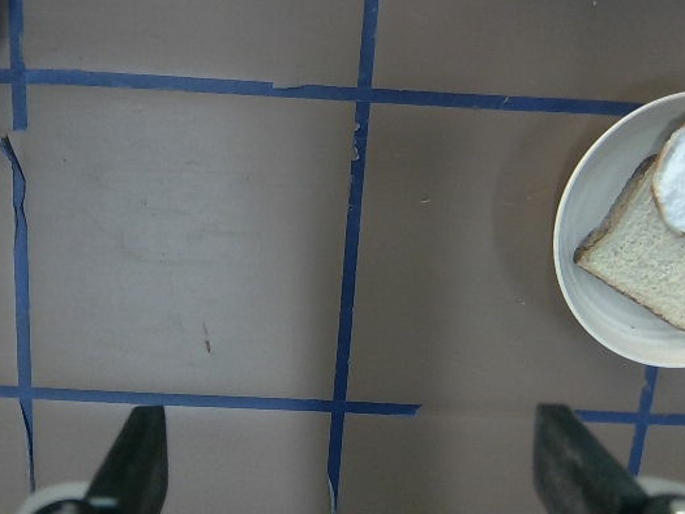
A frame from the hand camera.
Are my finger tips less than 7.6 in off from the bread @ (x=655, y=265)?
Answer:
no
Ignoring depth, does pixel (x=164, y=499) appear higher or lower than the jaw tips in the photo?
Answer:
lower
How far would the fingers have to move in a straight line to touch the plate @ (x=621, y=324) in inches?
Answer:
14.8
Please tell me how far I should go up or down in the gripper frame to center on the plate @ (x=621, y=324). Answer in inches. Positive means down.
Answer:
2.6
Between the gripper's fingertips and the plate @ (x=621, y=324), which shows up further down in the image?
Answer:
the gripper's fingertips
